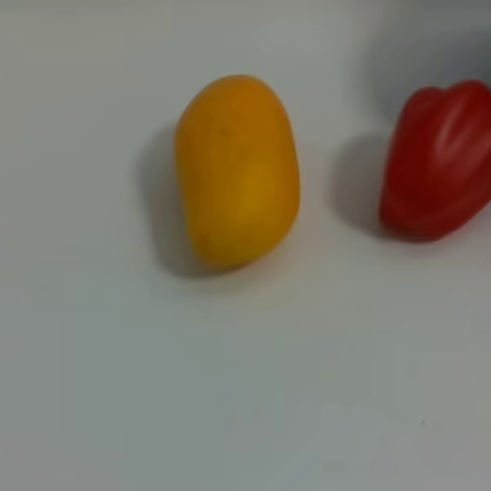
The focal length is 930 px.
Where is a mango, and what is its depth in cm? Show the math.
Location: (233, 139)
Endpoints: (178, 181), (296, 161)
Size in the image = √((296 - 178)² + (181 - 161)²) = 120 px
True size ≈ 5.3 cm
Distance from the camera = focal length · true size / size in the image = 930 · 5.3 / 120 = 41.1 cm
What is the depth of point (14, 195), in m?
0.456
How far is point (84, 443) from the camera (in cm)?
36.6
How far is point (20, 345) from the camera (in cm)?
39.6
